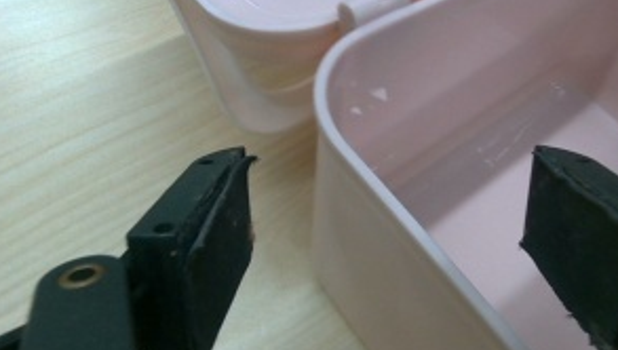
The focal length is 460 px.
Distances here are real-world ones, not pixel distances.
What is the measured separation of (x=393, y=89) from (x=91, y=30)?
20.9 cm

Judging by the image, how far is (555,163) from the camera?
3.36 inches

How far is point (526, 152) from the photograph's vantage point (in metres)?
0.251

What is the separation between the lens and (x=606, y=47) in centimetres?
24.7

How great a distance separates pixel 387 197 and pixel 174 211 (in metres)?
0.045

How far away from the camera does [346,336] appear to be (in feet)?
0.670

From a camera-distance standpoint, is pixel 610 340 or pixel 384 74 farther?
pixel 384 74

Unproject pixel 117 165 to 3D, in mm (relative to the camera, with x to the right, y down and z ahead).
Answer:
(-95, -5, 239)

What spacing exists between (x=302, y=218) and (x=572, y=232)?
0.158 meters

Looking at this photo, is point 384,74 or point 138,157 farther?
point 138,157

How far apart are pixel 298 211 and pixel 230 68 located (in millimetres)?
85

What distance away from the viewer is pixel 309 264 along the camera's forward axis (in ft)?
0.717

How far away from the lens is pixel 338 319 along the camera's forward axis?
0.208 meters

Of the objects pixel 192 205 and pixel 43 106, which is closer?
pixel 192 205

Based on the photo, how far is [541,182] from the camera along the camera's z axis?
89 millimetres

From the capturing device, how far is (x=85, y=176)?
0.236 meters

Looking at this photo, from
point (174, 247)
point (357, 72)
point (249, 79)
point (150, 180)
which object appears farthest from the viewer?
point (150, 180)

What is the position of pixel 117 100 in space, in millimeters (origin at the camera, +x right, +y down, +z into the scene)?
(-104, -41, 258)

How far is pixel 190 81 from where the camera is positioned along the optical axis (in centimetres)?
26.6

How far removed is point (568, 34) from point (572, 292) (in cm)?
19.9

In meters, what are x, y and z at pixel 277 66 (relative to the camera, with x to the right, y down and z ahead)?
(-0.010, -0.034, 0.142)

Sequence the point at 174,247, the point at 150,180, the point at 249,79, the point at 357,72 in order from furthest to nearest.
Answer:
the point at 150,180 > the point at 249,79 > the point at 357,72 > the point at 174,247

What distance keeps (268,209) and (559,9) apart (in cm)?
16.7
